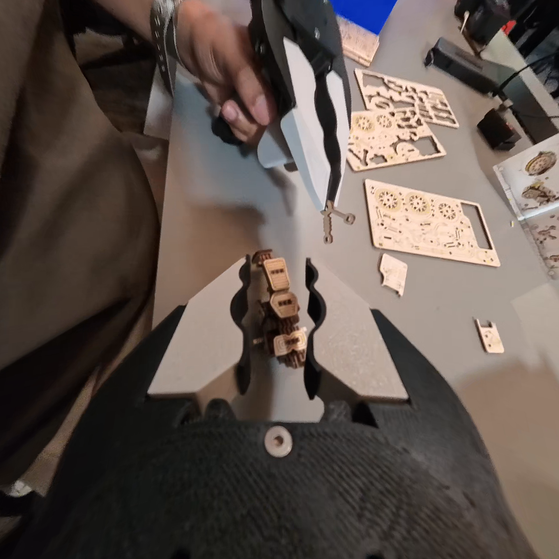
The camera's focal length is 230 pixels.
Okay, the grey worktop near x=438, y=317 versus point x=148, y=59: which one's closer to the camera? The grey worktop near x=438, y=317, it seems.
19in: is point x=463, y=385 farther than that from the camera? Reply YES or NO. NO.
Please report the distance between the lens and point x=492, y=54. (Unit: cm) Around 52.6cm.
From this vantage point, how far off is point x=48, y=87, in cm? Estimated at 14.2cm.
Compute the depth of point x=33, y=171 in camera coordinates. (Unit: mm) About 135mm from the camera.
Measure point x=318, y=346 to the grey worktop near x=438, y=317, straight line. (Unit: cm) Approximately 21.0cm.
